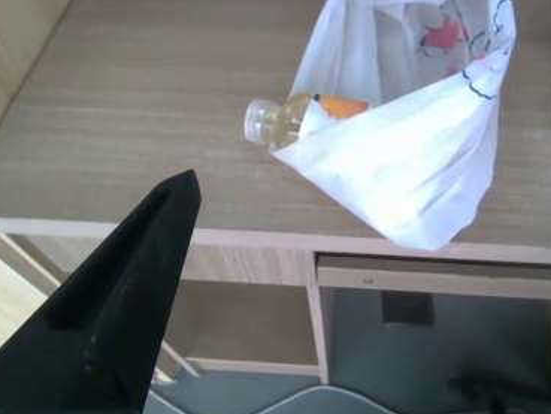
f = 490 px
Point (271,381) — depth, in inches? ~40.2 inches
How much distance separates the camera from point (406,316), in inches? ~41.4 inches
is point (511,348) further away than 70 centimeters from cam yes
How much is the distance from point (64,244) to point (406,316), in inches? ~29.9 inches
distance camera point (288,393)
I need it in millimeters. ~1004 millimeters
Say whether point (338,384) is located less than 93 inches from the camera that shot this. yes
